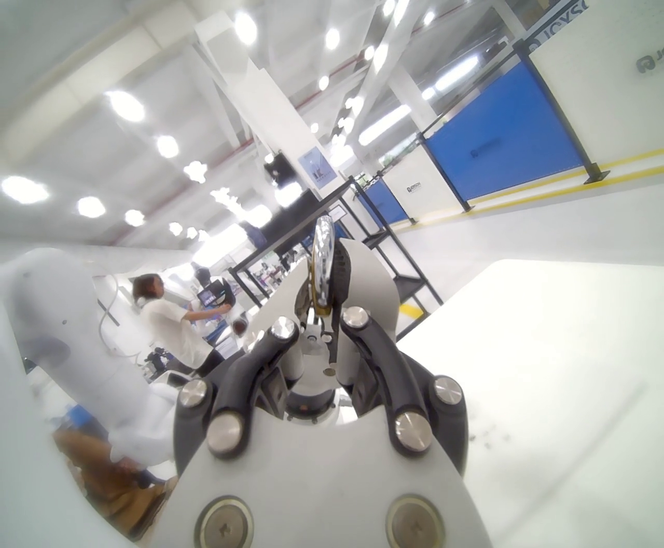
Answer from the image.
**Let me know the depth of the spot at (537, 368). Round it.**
0.4 m.

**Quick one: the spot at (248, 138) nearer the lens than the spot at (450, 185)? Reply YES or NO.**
NO.

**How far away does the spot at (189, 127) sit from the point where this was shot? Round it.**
3.6 m.

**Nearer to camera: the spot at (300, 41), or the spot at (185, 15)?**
The spot at (185, 15).

